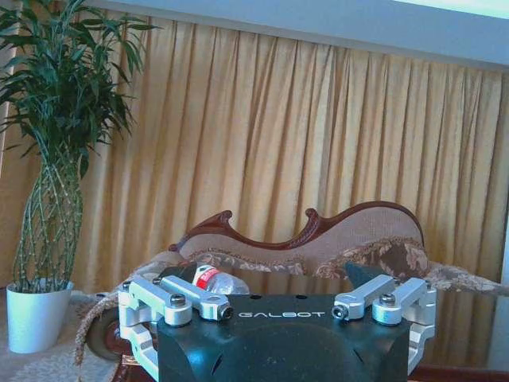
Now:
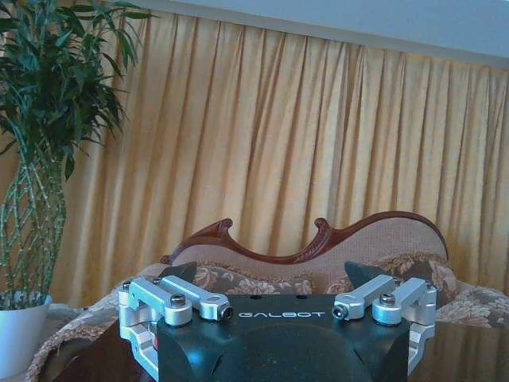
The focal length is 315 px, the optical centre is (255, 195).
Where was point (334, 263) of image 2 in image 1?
[322, 248]
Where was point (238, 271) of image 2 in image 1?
[239, 256]
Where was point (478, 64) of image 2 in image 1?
[454, 64]
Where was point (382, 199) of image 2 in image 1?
[367, 190]
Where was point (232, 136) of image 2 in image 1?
[229, 134]
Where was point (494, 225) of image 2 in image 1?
[469, 212]
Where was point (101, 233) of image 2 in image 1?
[111, 226]
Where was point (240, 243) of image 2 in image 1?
[239, 231]
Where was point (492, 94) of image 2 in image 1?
[467, 92]
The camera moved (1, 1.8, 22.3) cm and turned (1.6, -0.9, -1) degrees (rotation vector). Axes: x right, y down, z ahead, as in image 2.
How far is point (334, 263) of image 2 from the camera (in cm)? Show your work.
Match in image 1: (322, 248)
Lens distortion: small
Without the rotation = (322, 248) rotated by (-1.6, 0.9, 1) degrees = (327, 259)
Parallax in x = 327 - 334 = -7 px, too small to triangulate
Estimated depth: about 181.3 cm
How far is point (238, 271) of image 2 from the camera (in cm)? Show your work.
Match in image 1: (239, 256)
Lens distortion: small
Without the rotation = (239, 256) rotated by (-1.6, 0.9, 1) degrees = (243, 265)
Parallax in y = 265 - 271 = -6 px, too small to triangulate
Estimated depth: about 163.4 cm
